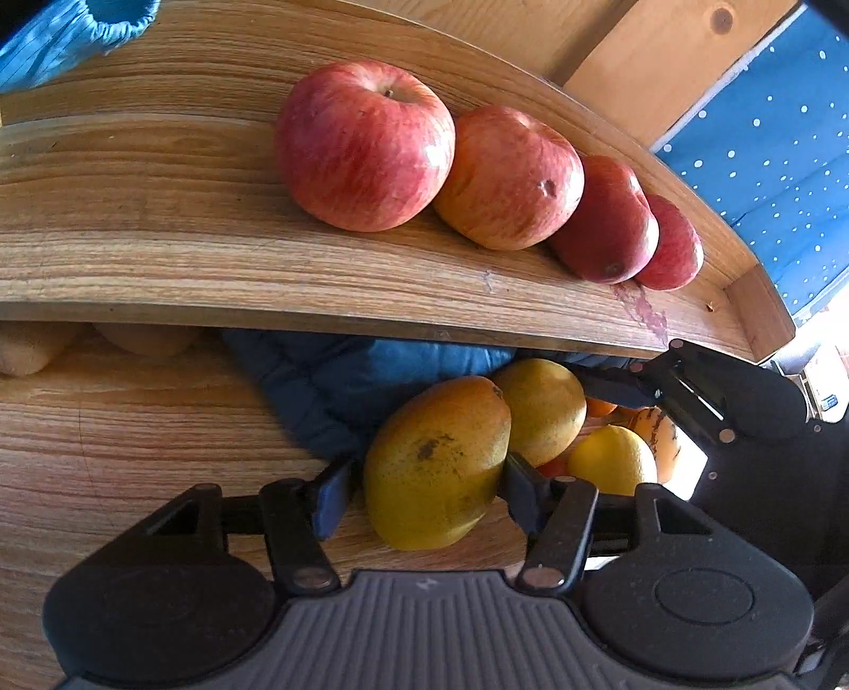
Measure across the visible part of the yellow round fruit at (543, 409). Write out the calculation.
True size ≈ 4.9 cm
Opposite edges: (531, 359), (556, 457)
Size in the image = √((556 − 531)² + (457 − 359)²) = 101 px
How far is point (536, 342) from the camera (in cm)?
16.9
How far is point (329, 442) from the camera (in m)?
0.156
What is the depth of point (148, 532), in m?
0.064
